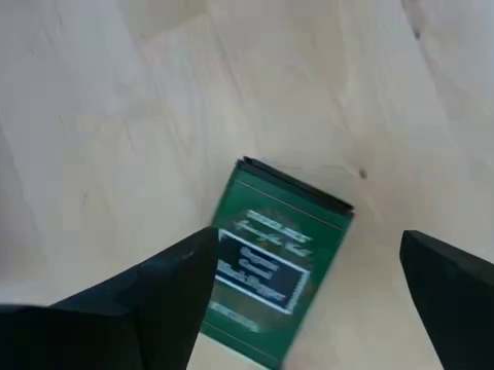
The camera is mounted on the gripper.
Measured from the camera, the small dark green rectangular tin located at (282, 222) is 14.3 cm away.
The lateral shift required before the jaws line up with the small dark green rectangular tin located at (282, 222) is 0.9 cm left.
